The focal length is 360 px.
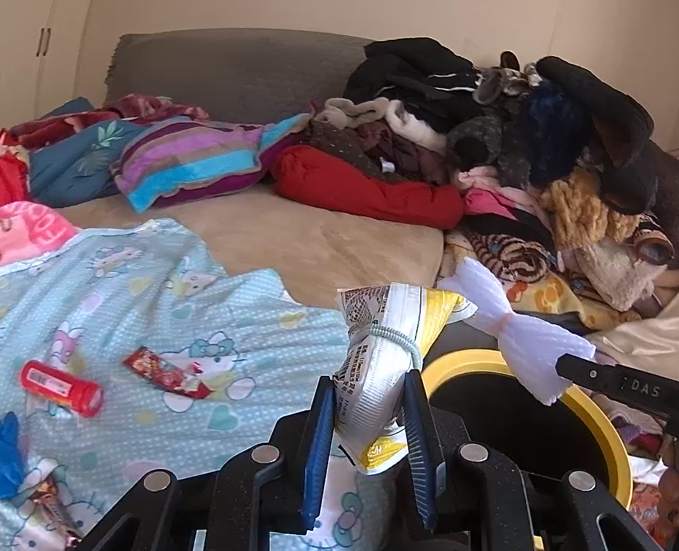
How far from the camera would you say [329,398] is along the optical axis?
0.345ft

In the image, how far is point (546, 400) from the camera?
240 millimetres

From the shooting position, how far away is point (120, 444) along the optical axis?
0.225 meters

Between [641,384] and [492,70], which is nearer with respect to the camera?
[641,384]

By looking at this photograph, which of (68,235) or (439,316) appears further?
(68,235)

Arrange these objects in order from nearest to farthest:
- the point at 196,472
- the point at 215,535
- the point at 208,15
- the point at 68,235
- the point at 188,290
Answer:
the point at 215,535 < the point at 196,472 < the point at 188,290 < the point at 68,235 < the point at 208,15

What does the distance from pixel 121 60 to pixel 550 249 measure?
240.4cm

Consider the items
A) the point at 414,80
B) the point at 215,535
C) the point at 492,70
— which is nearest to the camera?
the point at 215,535

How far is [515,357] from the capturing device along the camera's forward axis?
26.1 centimetres

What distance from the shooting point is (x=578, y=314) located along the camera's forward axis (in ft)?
2.636

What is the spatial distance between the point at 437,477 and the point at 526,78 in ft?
3.682

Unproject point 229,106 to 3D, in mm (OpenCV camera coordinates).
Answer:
(-527, -803, 1500)

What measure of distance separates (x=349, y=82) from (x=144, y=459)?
3.936 feet

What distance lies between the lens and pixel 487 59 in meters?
1.359

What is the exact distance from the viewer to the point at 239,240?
629 mm

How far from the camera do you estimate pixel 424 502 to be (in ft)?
0.213

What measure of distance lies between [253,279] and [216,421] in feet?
0.658

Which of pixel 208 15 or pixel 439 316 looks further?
pixel 208 15

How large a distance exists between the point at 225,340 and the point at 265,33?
5.543 feet

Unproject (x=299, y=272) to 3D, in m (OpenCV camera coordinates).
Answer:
(-0.062, -0.006, 0.557)

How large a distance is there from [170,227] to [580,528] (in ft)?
2.306

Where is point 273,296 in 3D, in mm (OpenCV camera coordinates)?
(-85, 26, 453)

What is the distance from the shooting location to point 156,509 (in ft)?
0.174
